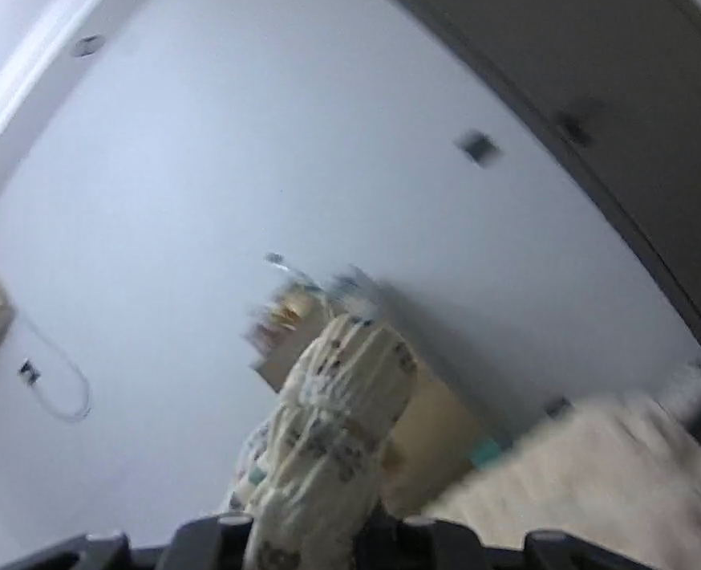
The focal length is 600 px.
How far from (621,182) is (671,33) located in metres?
0.593

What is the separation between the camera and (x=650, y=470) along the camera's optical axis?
2.067ft

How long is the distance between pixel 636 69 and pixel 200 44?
5.171ft

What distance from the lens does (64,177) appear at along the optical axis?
2281 mm

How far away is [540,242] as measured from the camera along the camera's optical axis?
6.259ft

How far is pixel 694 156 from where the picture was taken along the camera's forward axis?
1.744 metres

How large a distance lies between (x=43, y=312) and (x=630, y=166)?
240.2cm

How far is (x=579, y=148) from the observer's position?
1.836 m

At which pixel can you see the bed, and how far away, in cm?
(627, 497), 57.4 cm

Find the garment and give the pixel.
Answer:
[334, 433]

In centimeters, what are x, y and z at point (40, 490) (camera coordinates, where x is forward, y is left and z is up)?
(242.6, 148.6, -94.9)

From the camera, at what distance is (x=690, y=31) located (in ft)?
5.563

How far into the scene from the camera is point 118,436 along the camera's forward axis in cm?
230.6

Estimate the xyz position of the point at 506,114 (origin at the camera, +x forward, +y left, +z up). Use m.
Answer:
(1.892, -0.523, 0.581)

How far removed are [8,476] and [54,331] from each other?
0.860 metres

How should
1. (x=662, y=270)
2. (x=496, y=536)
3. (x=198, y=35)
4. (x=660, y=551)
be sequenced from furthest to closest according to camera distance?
1. (x=198, y=35)
2. (x=662, y=270)
3. (x=496, y=536)
4. (x=660, y=551)

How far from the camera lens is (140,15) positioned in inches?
84.11

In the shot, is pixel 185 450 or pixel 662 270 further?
pixel 185 450

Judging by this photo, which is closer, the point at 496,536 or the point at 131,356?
the point at 496,536
